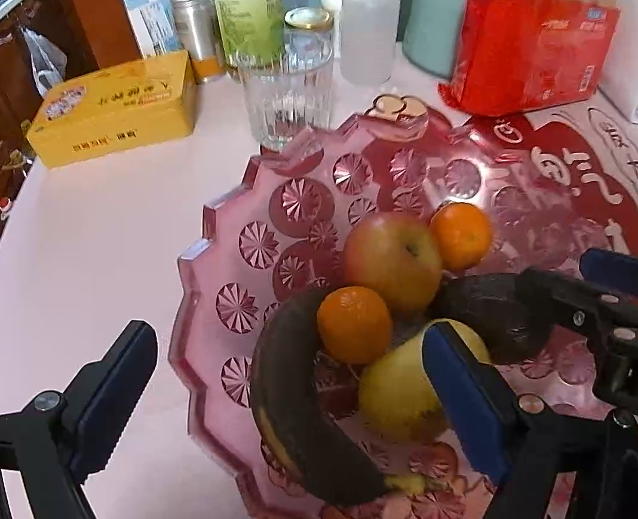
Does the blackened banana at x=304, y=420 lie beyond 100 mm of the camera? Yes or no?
Yes
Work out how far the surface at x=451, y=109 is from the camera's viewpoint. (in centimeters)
36.4 cm
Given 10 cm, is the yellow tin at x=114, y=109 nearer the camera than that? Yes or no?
No
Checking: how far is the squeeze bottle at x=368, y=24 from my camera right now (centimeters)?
32.0 cm
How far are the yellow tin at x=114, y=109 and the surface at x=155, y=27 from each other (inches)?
5.6 in
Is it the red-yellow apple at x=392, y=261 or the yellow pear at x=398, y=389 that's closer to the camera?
The yellow pear
